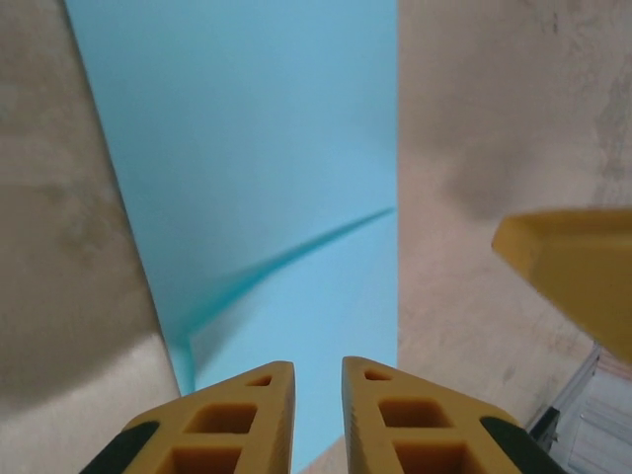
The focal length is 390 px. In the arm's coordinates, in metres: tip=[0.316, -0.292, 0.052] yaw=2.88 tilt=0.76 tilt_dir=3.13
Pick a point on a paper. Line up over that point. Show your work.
Paper: pixel (267, 149)
Where the gripper would land: (240, 323)
Gap right in the picture ≈ 0.010 m
Gap up in the picture ≈ 0.051 m
Picture right, in the arm's axes = (cos(yaw), sin(yaw)) = (cos(2.88), sin(2.88)) = (-0.966, 0.259)
Picture up, in the arm's axes = (-sin(yaw), cos(yaw)) = (-0.259, -0.966)
Move = gap right * picture right + gap up * picture up = 0.010 * (-0.966, 0.259) + 0.051 * (-0.259, -0.966) = (-0.023, -0.047) m
Target = tip + move = (0.316, -0.292) + (-0.023, -0.047) = (0.293, -0.339) m
Length of the move = sqrt((-0.023)^2 + (-0.047)^2) = 0.052 m
Lined up to begin with (within 0.02 m)? 0.052 >= 0.02, so no
